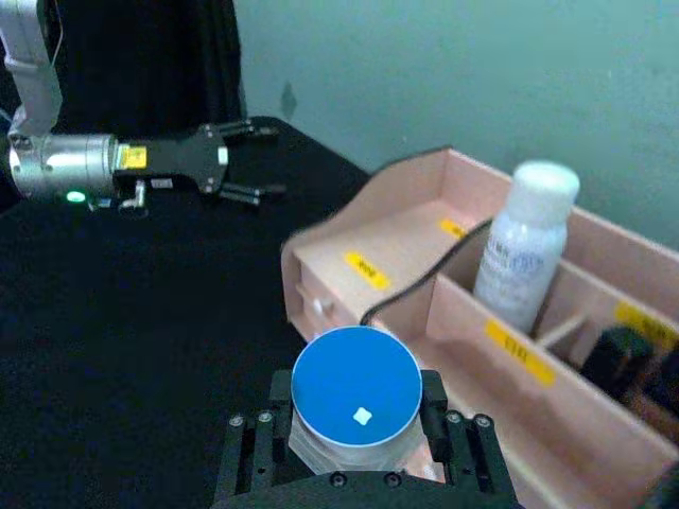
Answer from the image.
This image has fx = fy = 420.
Q: i wonder if the blue lid near x=357, y=379 is wider than 85 millimeters
(Y/N)
A: N
